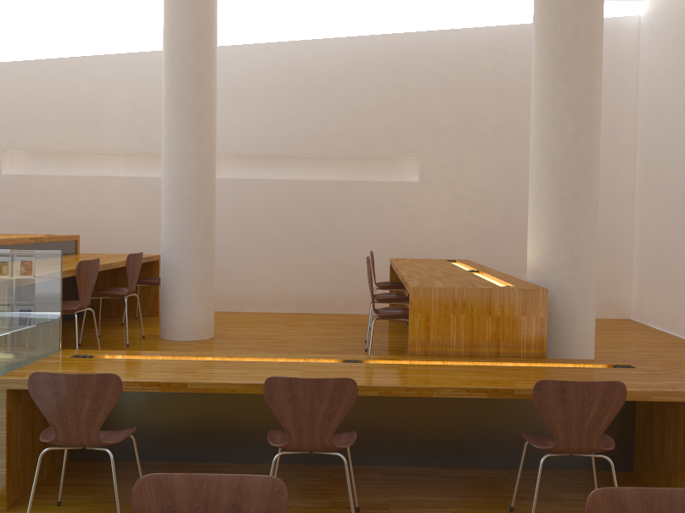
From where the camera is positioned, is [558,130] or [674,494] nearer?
[674,494]

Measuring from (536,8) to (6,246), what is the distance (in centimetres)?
425

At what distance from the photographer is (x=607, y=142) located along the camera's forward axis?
767 cm

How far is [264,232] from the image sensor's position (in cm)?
781

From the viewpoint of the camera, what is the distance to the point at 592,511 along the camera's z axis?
1.83 m

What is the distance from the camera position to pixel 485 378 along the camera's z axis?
3556mm

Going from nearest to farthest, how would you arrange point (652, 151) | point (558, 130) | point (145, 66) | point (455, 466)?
point (455, 466) → point (558, 130) → point (652, 151) → point (145, 66)

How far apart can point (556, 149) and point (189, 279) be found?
299 centimetres

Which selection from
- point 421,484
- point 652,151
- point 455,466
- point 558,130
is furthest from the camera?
point 652,151

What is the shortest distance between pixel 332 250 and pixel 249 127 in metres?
1.53

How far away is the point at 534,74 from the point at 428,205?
317 centimetres

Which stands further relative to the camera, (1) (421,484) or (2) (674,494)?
(1) (421,484)

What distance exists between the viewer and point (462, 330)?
4.14 metres

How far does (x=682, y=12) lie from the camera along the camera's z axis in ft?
21.6

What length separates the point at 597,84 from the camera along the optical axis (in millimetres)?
4533

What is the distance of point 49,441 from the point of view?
10.4ft

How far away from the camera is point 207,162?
5977 millimetres

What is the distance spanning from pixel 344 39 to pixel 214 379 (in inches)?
201

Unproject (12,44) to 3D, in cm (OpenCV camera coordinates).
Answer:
(-345, -222, 791)

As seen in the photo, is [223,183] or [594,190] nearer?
[594,190]

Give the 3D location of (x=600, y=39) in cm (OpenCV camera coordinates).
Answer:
(157, -132, 453)

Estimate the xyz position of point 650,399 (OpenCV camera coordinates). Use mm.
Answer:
(1379, 642, 3347)

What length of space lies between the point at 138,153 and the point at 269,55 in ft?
5.66
